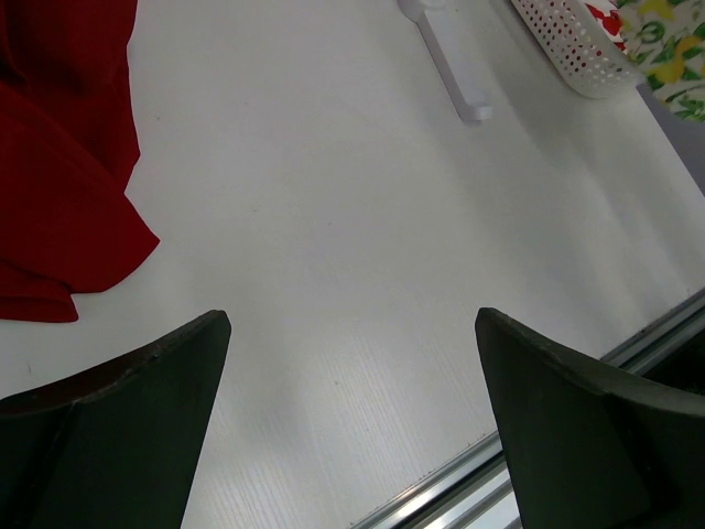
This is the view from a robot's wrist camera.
The estimated depth of the spot at (470,99) from the camera is 49.2 cm.
The distance from the camera to the spot at (660,140) is 64.5 cm.
Between the spot at (204,300) and the spot at (470,99), the distance is 37.1 cm.
From the viewpoint of this photo, the spot at (347,475) is 33.5 cm away.
From the lens, the spot at (204,300) is about 33.8 cm away.
